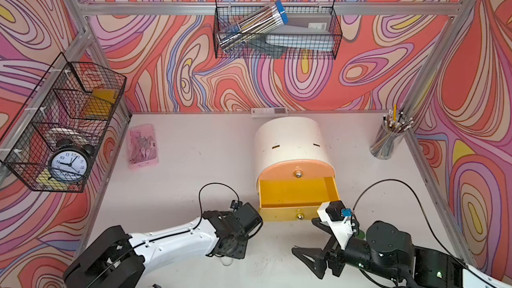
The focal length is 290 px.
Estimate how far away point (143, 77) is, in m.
1.13
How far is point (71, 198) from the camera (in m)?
0.90
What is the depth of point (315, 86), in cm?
117.5
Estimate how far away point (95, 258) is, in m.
0.45
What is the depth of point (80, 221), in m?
0.95
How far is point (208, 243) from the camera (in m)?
0.57
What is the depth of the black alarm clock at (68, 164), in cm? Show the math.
Edges: (63, 183), (74, 145)
Physical span ≈ 9.1 cm
Apparent span = √((74 − 63)² + (183 − 145)²) = 40 px
Distance from the camera = focal length × physical span ÷ apparent span = 290 × 9.1 ÷ 40 = 66.0 cm
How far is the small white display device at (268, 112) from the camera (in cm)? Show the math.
Edges: (250, 113), (287, 111)
Physical span ≈ 15.6 cm
Apparent span = √((287 − 250)² + (113 − 111)²) = 37 px
Distance from the camera = focal length × physical span ÷ apparent span = 290 × 15.6 ÷ 37 = 122.3 cm
